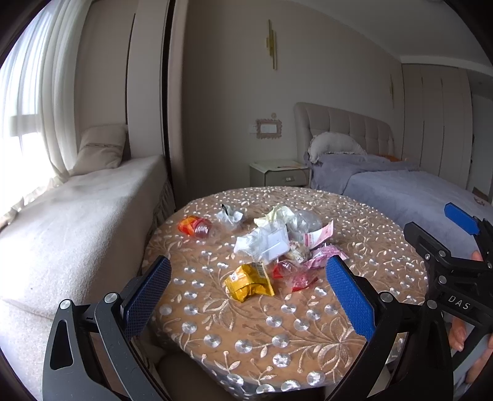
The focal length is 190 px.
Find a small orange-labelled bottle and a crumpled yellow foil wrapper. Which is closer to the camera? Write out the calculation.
Small orange-labelled bottle: pixel (196, 226), depth ≈ 44.8 cm
Crumpled yellow foil wrapper: pixel (250, 282), depth ≈ 29.0 cm
Compare the depths: 29.0 < 44.8
Answer: crumpled yellow foil wrapper
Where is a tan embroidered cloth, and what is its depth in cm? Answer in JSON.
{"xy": [308, 333], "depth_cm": 22.8}
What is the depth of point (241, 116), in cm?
163.3
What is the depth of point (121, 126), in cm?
99.6
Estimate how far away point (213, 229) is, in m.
0.459
